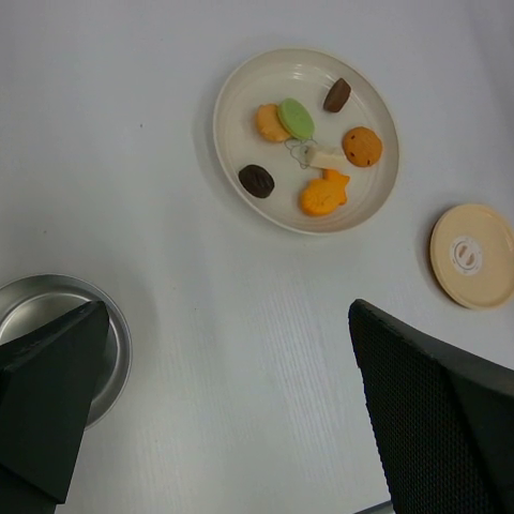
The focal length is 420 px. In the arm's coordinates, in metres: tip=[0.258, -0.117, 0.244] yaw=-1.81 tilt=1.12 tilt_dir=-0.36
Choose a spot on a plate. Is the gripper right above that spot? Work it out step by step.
Plate: pixel (276, 75)
Spot straight below the gripper: (165, 339)
Error right in the picture ≈ 0.103 m
Error up in the picture ≈ 0.268 m
Picture right, in the arm's axes = (cos(yaw), sin(yaw)) = (cos(-1.81), sin(-1.81)) = (-0.237, -0.972)
Picture up, in the arm's axes = (-sin(yaw), cos(yaw)) = (0.972, -0.237)
Move = error right × picture right + error up × picture up = 0.103 × (-0.237, -0.972) + 0.268 × (0.972, -0.237) = (0.236, -0.164) m
Target = tip + move = (0.258, -0.117) + (0.236, -0.164) = (0.494, -0.281) m
Distance to move = √(0.236² + (-0.164)²) = 0.287 m
Lined up (within 0.02 m)? 0.287 ≥ 0.02, so no
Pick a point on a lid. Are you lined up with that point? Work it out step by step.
Lid: pixel (477, 259)
Spot straight below the gripper: (165, 339)
Error right in the picture ≈ 0.329 m
Error up in the picture ≈ 0.087 m
Picture right, in the arm's axes = (cos(yaw), sin(yaw)) = (cos(-1.81), sin(-1.81)) = (-0.237, -0.972)
Picture up, in the arm's axes = (-sin(yaw), cos(yaw)) = (0.972, -0.237)
Move = error right × picture right + error up × picture up = 0.329 × (-0.237, -0.972) + 0.087 × (0.972, -0.237) = (0.007, -0.340) m
Target = tip + move = (0.258, -0.117) + (0.007, -0.340) = (0.265, -0.457) m
Distance to move = √(0.007² + (-0.340)²) = 0.340 m
Lined up (within 0.02 m)? 0.340 ≥ 0.02, so no
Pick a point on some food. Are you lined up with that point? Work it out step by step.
Food: pixel (362, 147)
Spot straight below the gripper: (165, 339)
Error right in the picture ≈ 0.196 m
Error up in the picture ≈ 0.199 m
Picture right, in the arm's axes = (cos(yaw), sin(yaw)) = (cos(-1.81), sin(-1.81)) = (-0.237, -0.972)
Picture up, in the arm's axes = (-sin(yaw), cos(yaw)) = (0.972, -0.237)
Move = error right × picture right + error up × picture up = 0.196 × (-0.237, -0.972) + 0.199 × (0.972, -0.237) = (0.147, -0.238) m
Target = tip + move = (0.258, -0.117) + (0.147, -0.238) = (0.405, -0.355) m
Distance to move = √(0.147² + (-0.238)²) = 0.280 m
Lined up (within 0.02 m)? 0.280 ≥ 0.02, so no
